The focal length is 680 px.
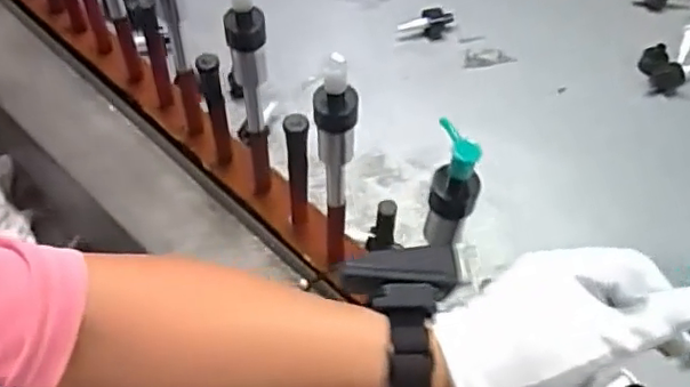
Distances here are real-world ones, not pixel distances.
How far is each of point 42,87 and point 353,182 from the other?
0.37 meters

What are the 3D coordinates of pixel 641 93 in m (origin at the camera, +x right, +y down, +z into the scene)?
(0.340, -0.115, 0.785)

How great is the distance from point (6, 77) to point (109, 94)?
0.432ft

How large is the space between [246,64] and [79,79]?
1.053ft

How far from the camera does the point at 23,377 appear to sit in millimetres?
312

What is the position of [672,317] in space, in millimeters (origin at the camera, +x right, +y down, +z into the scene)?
(165, 63, 343)

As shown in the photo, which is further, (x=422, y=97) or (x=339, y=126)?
(x=422, y=97)

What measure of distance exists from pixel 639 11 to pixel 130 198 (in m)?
0.64

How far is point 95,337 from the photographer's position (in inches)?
14.01

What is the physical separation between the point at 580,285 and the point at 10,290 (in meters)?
0.29

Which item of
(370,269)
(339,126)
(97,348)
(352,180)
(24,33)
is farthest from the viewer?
(24,33)

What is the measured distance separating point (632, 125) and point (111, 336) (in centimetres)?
62.2

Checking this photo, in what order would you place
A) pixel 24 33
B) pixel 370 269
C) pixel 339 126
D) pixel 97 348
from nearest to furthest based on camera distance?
pixel 97 348
pixel 370 269
pixel 339 126
pixel 24 33

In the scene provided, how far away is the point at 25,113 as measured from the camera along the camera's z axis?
0.74 m

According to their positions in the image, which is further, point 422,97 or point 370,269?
point 422,97

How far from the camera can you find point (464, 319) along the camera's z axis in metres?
0.39

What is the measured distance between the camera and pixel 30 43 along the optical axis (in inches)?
30.80

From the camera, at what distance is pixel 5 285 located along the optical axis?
0.31 meters

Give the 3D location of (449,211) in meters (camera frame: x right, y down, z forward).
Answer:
(0.065, 0.011, 0.420)

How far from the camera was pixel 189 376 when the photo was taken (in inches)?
14.61

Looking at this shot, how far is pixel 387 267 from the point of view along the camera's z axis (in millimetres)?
395

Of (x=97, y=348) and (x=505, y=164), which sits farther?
(x=505, y=164)

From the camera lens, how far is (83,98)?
0.75 m
